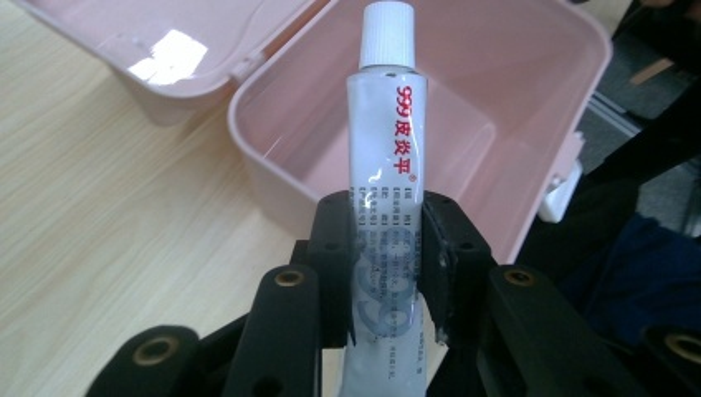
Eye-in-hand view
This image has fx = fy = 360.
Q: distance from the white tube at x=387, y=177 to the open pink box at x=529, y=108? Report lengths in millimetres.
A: 260 mm.
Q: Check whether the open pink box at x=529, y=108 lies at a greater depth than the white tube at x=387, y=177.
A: Yes.
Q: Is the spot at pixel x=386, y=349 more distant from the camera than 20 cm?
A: No.
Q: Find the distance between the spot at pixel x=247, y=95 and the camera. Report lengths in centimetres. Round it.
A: 18 cm.
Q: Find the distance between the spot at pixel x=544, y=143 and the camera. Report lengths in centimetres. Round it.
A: 23 cm.
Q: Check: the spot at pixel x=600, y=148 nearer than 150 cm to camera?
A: Yes.
